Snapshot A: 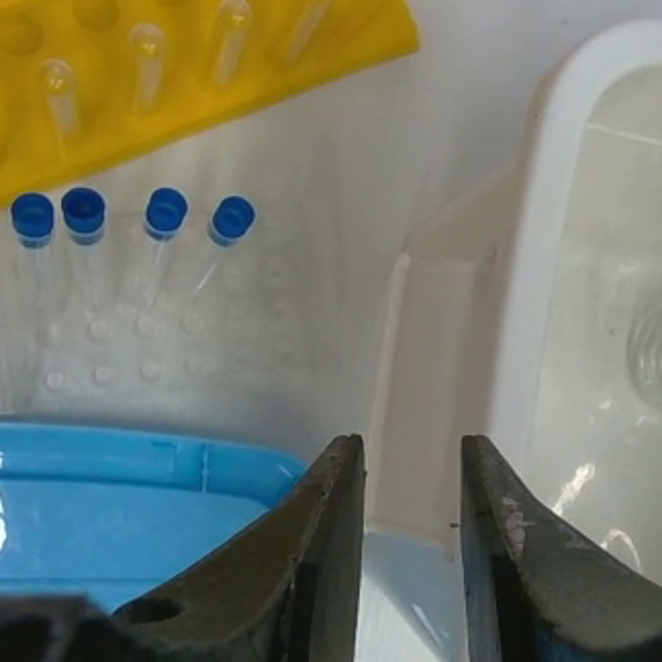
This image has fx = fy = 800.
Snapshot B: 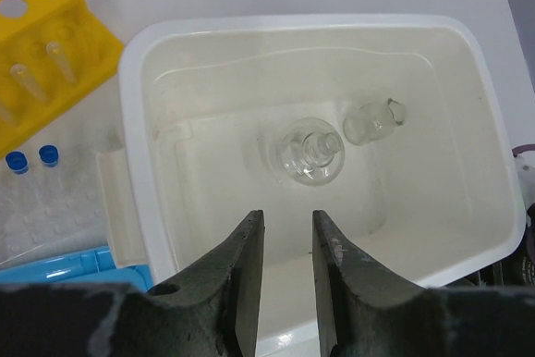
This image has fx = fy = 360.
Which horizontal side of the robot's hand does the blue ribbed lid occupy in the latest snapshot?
left
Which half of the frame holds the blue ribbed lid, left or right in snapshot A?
left
